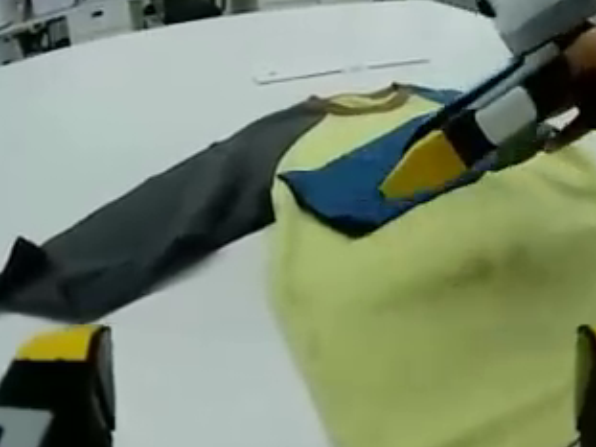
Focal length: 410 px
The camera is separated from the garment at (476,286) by 10 inches.
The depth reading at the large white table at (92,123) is 19 inches.
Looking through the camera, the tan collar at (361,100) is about 18 inches away.
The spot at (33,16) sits 72 inches from the camera.
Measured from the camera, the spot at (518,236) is 11 inches away.
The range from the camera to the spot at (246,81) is 23 inches.
